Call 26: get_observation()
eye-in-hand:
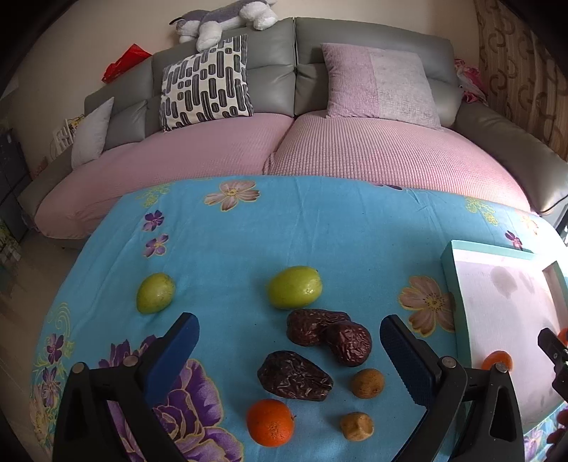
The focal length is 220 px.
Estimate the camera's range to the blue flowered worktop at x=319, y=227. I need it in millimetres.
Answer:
265
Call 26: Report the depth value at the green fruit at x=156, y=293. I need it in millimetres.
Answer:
192
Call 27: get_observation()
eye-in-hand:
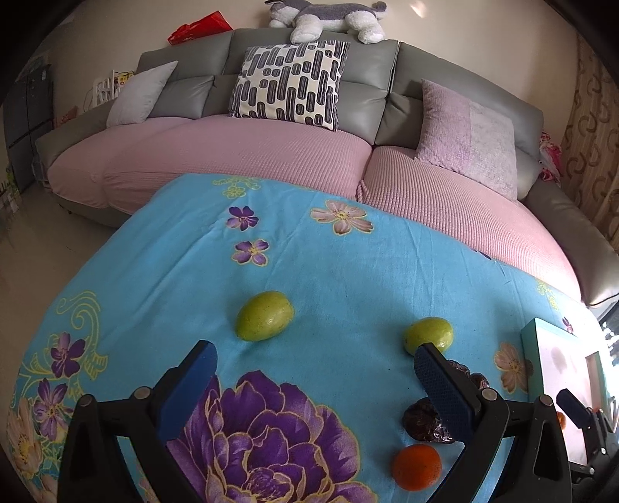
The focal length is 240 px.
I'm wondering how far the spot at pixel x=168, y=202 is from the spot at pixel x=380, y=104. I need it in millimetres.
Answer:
840
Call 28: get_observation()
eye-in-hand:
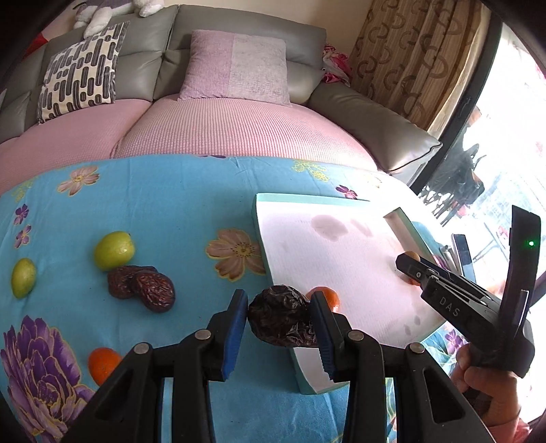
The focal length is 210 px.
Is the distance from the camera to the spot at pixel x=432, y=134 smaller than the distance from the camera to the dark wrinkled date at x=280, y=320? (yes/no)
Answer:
No.
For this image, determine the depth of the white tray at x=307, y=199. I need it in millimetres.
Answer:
288
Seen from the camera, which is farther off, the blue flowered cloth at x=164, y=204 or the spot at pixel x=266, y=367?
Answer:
blue flowered cloth at x=164, y=204
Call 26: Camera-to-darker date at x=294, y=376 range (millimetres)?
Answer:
136
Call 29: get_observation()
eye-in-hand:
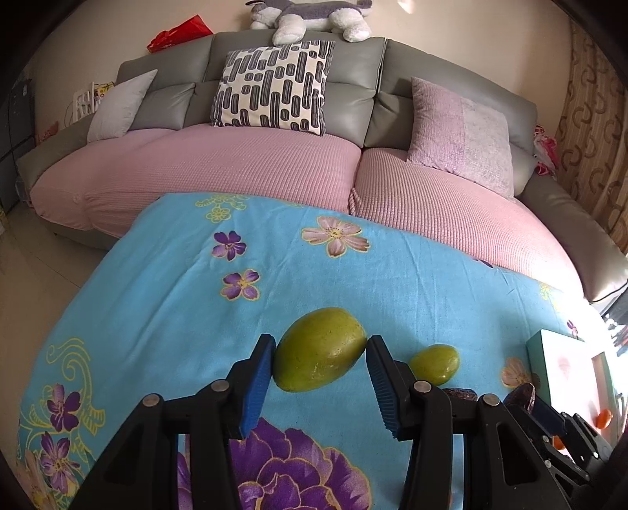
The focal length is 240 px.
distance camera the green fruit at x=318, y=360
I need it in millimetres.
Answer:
100
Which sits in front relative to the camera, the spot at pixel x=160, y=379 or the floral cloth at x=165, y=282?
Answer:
spot at pixel x=160, y=379
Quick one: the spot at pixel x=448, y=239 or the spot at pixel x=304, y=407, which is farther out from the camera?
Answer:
spot at pixel x=448, y=239
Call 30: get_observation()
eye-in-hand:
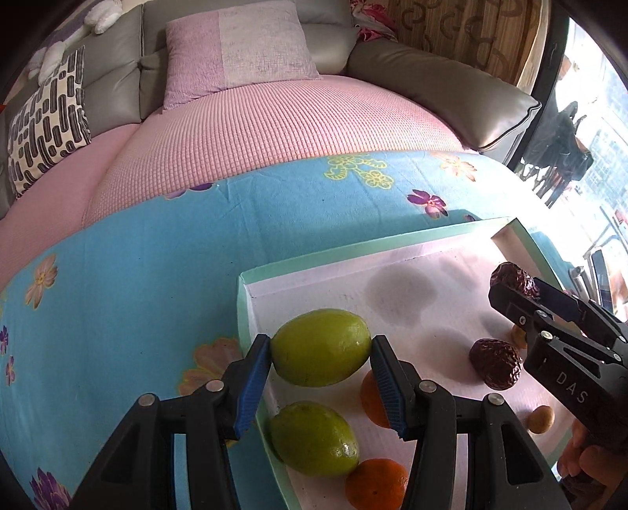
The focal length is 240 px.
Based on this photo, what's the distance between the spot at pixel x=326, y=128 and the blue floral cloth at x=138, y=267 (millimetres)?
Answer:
308
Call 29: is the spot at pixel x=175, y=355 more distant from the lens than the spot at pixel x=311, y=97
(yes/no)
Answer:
No.
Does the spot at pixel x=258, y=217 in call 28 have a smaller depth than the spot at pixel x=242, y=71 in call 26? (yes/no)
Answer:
Yes.
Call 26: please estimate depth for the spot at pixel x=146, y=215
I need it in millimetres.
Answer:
308
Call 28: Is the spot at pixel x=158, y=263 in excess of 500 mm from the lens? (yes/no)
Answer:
No.
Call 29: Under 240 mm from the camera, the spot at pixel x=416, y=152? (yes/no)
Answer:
No.
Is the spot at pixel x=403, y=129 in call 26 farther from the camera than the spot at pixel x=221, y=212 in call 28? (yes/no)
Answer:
Yes.
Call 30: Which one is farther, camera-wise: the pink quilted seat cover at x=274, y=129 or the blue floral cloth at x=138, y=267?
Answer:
pink quilted seat cover
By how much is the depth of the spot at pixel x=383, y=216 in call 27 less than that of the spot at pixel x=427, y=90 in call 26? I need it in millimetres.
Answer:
137
